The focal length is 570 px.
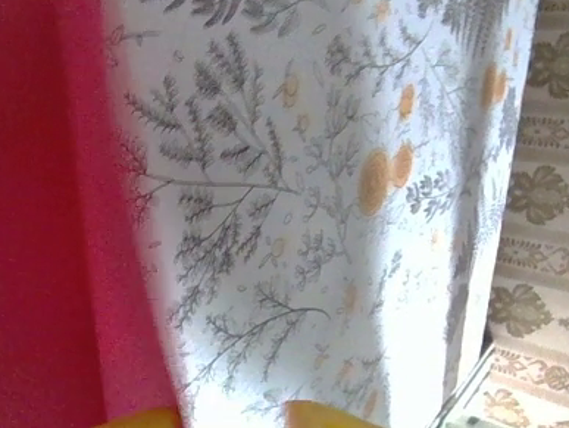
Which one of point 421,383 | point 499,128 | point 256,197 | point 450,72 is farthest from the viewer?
point 499,128

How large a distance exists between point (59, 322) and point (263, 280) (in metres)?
0.111

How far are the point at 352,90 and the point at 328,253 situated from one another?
0.082 m

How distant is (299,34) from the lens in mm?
235

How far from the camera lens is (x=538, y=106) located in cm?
65.4

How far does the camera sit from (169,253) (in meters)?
0.193

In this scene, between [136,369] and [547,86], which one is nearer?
[136,369]

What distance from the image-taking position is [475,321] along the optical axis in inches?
24.54

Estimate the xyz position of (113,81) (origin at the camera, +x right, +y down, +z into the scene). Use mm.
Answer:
(-48, -38, 159)

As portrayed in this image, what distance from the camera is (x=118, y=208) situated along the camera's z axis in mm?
168

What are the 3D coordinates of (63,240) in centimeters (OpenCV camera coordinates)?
(-5.8, 0.7, 14.6)

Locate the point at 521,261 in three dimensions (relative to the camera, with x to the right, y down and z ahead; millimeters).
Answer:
(269, 54, 686)

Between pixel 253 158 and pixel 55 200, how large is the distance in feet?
0.316

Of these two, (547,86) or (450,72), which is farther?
(547,86)

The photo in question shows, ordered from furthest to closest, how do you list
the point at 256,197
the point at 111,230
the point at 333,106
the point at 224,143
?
1. the point at 333,106
2. the point at 256,197
3. the point at 224,143
4. the point at 111,230

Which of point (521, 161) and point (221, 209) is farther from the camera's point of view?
point (521, 161)

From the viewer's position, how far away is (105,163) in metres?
0.159

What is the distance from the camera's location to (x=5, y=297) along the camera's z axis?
0.133 metres

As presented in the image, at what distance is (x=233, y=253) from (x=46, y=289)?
91 millimetres

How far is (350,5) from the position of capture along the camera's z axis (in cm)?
26.7

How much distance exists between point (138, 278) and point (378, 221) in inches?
7.61

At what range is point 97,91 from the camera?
0.154 meters

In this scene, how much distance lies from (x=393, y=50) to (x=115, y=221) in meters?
0.205
